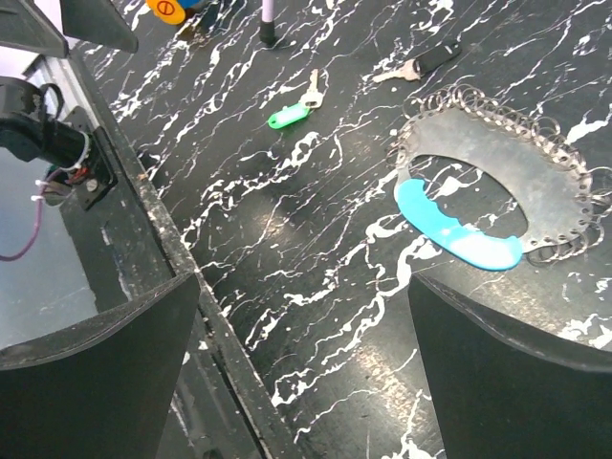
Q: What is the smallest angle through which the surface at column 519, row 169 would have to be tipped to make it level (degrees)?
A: approximately 1°
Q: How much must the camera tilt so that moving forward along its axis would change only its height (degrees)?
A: approximately 29°
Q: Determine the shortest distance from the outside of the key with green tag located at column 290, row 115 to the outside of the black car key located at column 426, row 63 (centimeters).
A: approximately 11.7 centimetres
